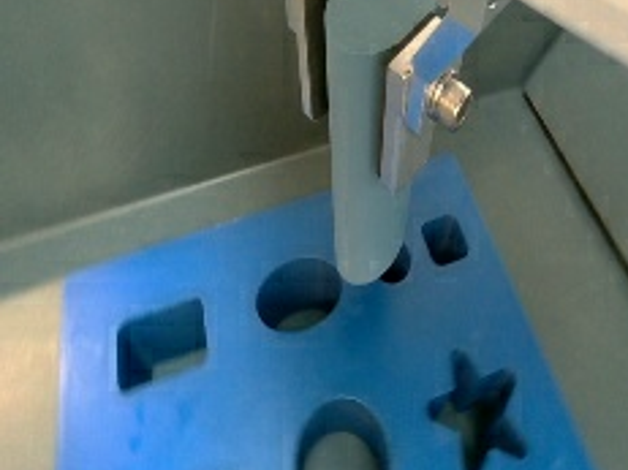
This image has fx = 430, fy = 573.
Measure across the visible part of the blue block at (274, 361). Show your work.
Real size: about 23.5 cm
Edges: (63, 361), (542, 361)
Size in the image = 542 - 63 = 479 px
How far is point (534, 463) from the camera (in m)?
0.190
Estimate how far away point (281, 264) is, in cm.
23.0
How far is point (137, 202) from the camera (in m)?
0.305
